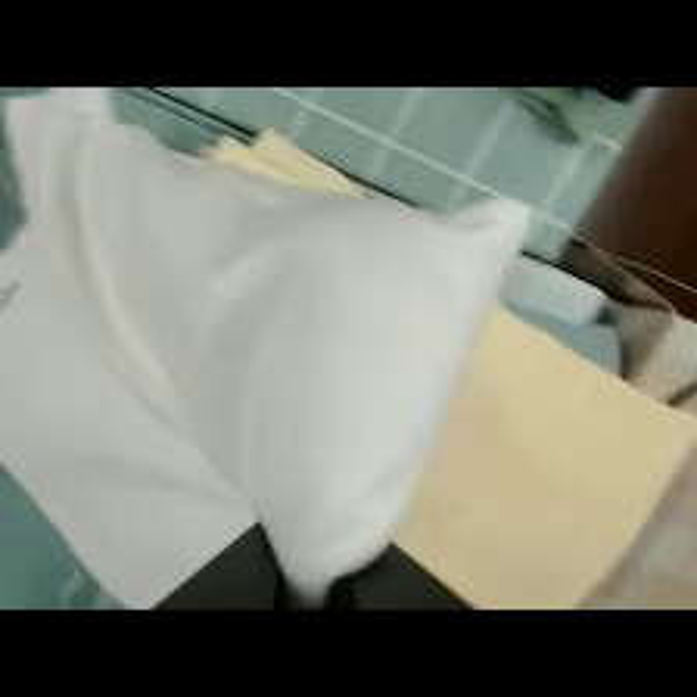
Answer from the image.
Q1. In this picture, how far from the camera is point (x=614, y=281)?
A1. approx. 500 millimetres

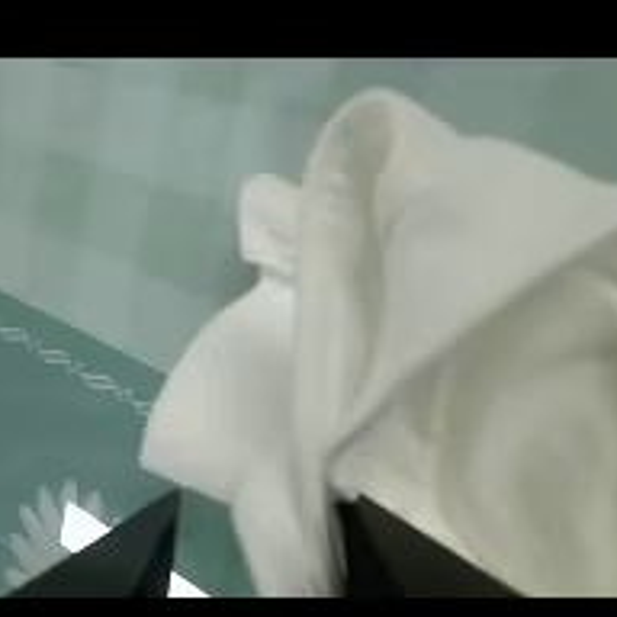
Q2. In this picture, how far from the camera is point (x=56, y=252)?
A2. approx. 349 millimetres

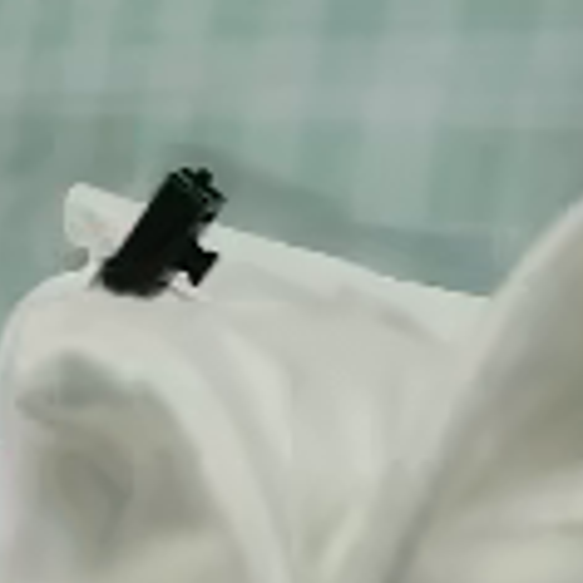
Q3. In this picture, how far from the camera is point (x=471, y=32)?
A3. approx. 482 millimetres

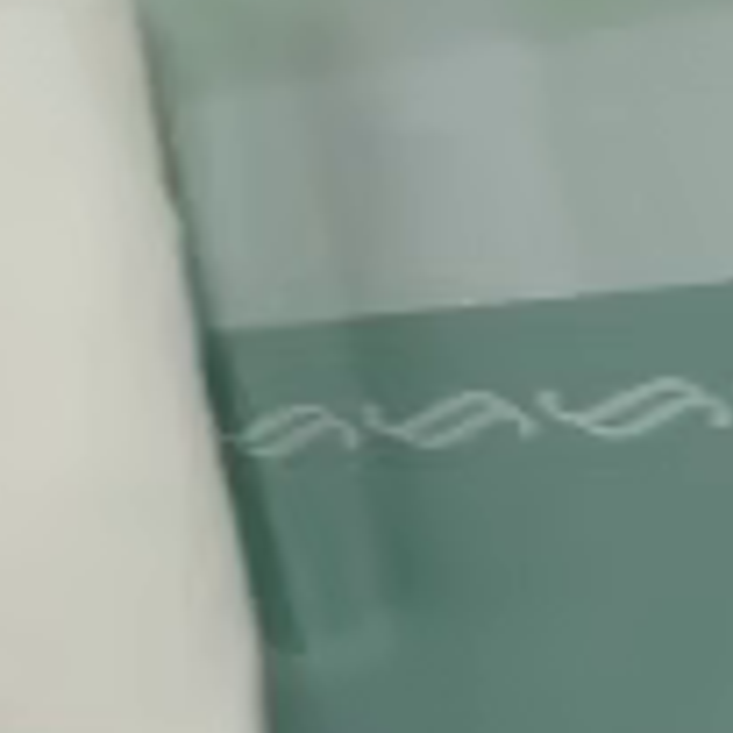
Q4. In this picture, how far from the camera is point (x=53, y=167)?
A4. approx. 306 millimetres

